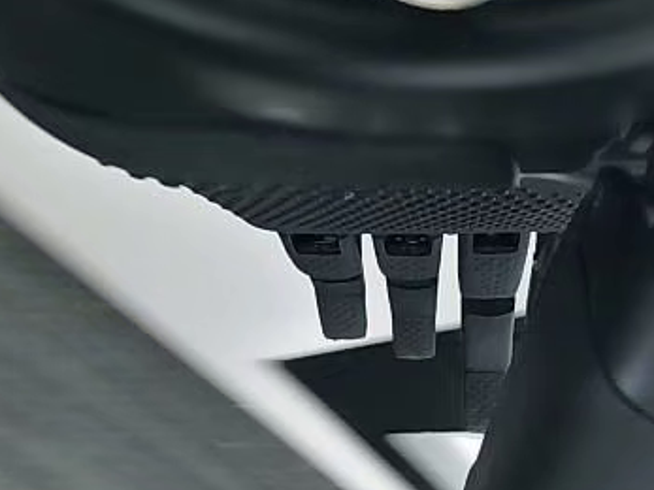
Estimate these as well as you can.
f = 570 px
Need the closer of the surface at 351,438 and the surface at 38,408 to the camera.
the surface at 38,408
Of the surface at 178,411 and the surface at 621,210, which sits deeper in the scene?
the surface at 178,411
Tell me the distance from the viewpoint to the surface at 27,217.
26.6 inches
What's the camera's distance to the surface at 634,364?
2.2 inches
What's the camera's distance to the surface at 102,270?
27.5 inches
